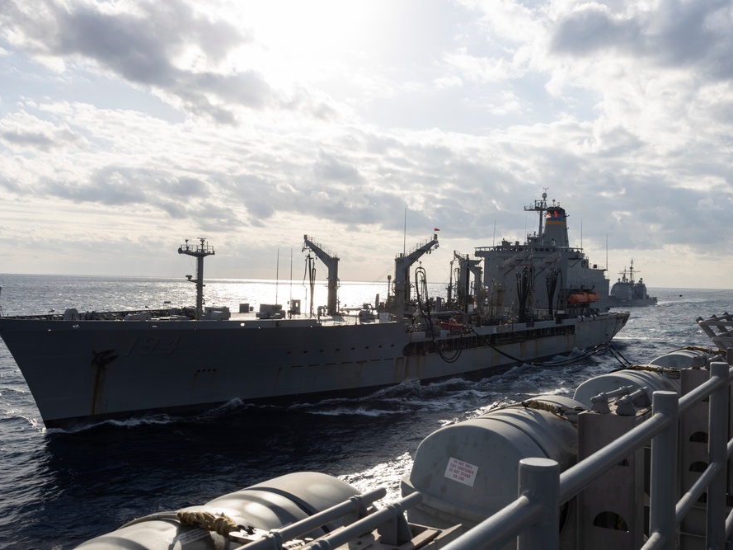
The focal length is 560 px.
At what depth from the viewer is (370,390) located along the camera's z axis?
29894 millimetres

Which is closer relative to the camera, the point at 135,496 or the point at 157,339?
the point at 135,496

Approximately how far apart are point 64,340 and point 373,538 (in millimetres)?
21125

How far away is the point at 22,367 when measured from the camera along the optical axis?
2085 cm

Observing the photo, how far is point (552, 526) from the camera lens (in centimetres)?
163

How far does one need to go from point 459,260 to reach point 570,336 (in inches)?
447

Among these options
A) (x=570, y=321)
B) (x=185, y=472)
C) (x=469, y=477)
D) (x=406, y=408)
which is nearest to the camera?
(x=469, y=477)

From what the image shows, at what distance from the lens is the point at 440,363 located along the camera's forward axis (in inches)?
1341

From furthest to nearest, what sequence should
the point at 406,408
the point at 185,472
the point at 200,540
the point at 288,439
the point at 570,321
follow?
the point at 570,321 > the point at 406,408 > the point at 288,439 > the point at 185,472 > the point at 200,540

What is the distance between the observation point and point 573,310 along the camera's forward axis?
177 feet

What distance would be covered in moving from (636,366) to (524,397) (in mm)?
20999

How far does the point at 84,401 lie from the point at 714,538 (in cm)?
2268

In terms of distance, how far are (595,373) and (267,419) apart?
25.5m

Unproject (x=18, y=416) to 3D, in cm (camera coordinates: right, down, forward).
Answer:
(-1684, 684, 2647)

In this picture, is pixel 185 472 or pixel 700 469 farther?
pixel 185 472

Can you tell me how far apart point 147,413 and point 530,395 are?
20.0 m

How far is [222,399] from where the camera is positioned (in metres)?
24.8

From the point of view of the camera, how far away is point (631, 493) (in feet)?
14.6

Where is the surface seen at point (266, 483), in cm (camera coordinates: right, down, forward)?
(-86, 181, 480)

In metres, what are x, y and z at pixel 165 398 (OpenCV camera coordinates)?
(-8.52, 5.25, 23.35)

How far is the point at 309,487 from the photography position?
483 centimetres

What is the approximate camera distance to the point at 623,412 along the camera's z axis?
16.2 ft
